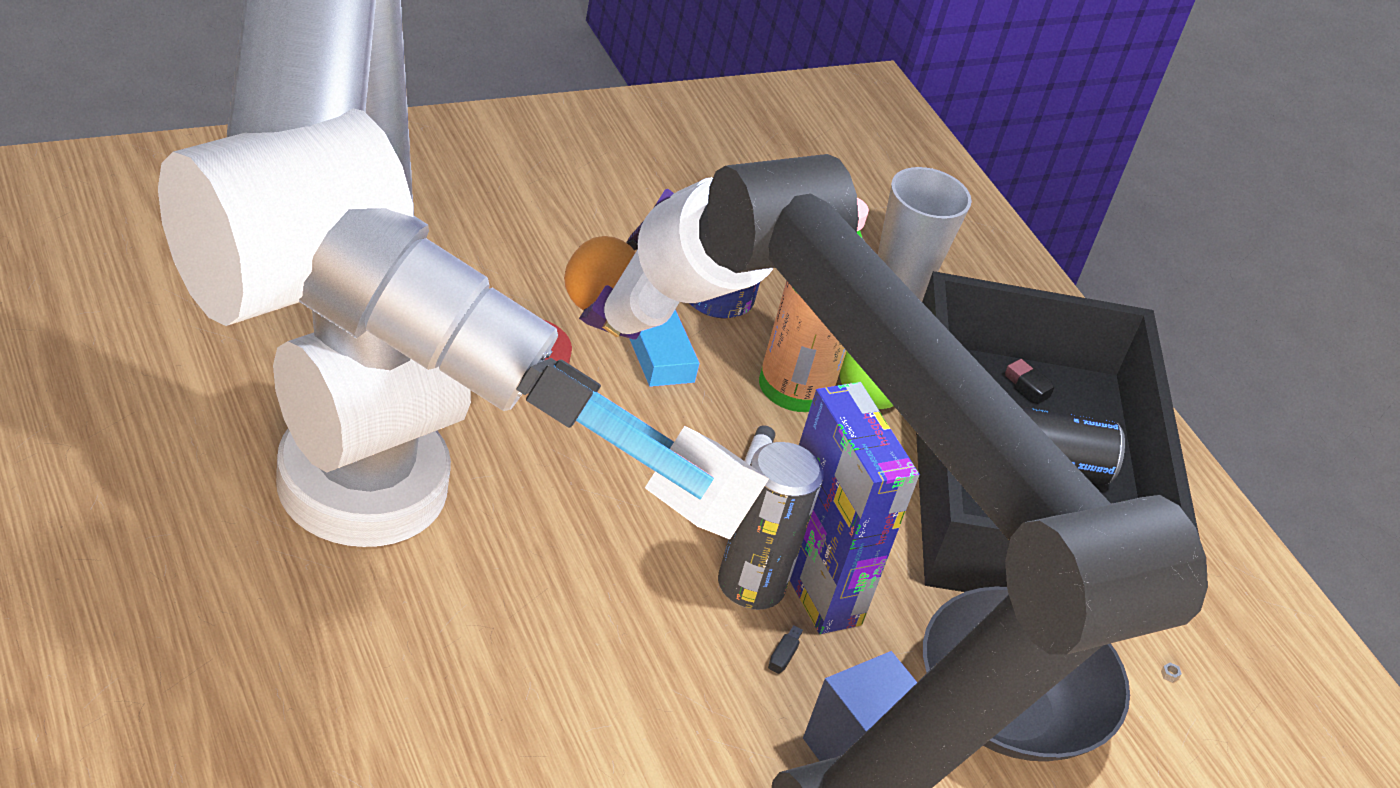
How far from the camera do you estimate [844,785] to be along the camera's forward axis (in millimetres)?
1144

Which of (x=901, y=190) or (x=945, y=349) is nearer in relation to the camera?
(x=945, y=349)

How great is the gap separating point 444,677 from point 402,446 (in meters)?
0.173

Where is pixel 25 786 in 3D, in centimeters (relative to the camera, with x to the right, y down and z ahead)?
(-43.0, 25.0, 121.9)

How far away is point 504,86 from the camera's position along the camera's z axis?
2926mm

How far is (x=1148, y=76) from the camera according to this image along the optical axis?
2.416 meters

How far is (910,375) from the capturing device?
1011 mm

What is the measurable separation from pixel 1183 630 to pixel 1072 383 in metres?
0.279

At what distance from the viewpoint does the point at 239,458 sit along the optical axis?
145.6 centimetres

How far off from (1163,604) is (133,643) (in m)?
0.741

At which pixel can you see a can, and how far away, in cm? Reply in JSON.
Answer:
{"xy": [771, 527], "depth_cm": 137.5}

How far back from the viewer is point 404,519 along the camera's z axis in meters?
1.405

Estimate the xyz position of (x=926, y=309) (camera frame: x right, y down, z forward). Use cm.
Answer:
(12.5, -4.6, 105.1)

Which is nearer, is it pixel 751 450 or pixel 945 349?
pixel 945 349

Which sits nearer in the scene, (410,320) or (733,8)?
(410,320)

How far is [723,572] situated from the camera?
1.436 meters

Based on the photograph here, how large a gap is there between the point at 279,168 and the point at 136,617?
44.4 cm

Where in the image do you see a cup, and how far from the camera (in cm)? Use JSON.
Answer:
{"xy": [921, 224], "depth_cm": 166.2}

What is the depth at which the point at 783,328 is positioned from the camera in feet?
5.145
